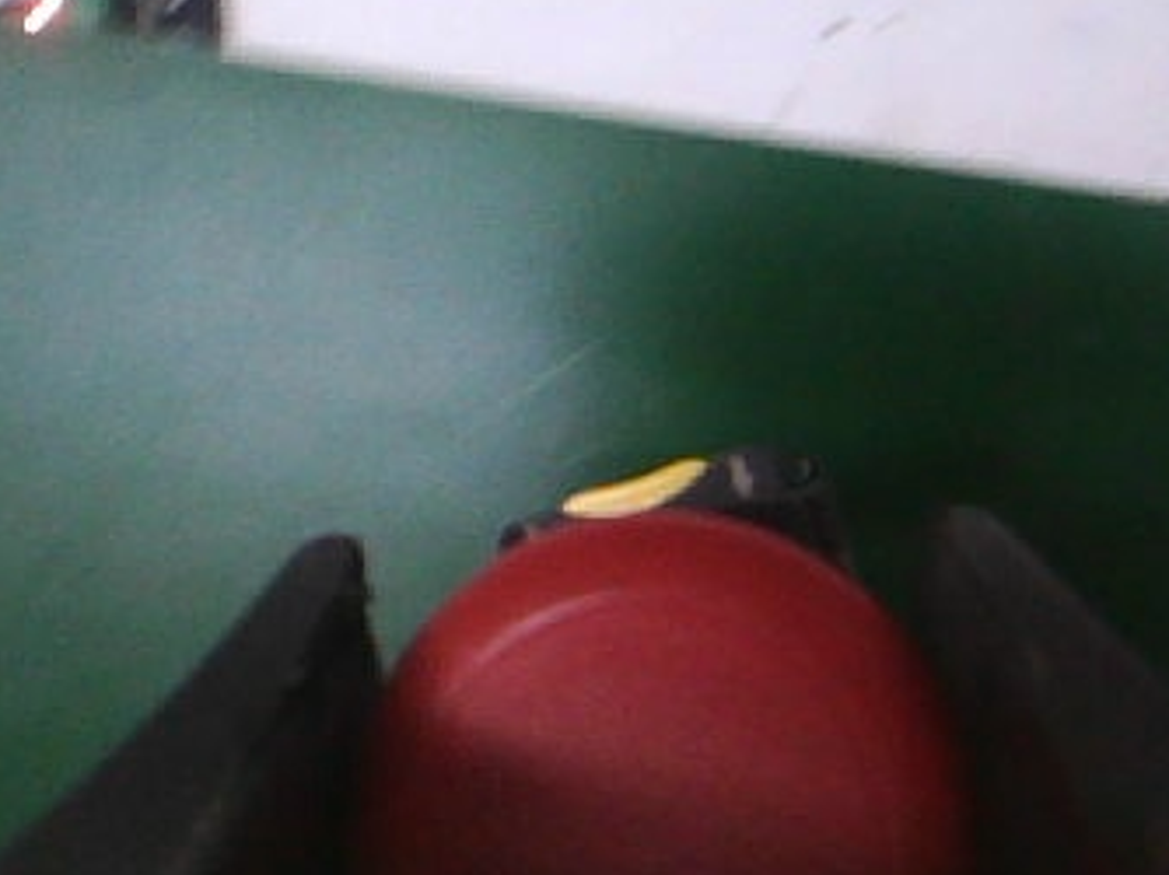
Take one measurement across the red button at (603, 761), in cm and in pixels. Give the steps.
True size ≈ 3.2 cm
Opposite edges: (372, 761), (957, 761)
Size in pixels = 957 − 372 = 585 px
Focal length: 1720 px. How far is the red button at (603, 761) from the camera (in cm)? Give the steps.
Depth = focal length × true size ÷ size in pixels = 1720 × 3.2 ÷ 585 = 9.4 cm
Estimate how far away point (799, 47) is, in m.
0.221
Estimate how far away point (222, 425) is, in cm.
20.7
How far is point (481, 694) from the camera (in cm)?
9.6
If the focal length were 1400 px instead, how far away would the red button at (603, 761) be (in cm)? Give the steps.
Depth = focal length × true size ÷ size in pixels = 1400 × 3.2 ÷ 585 = 7.7 cm
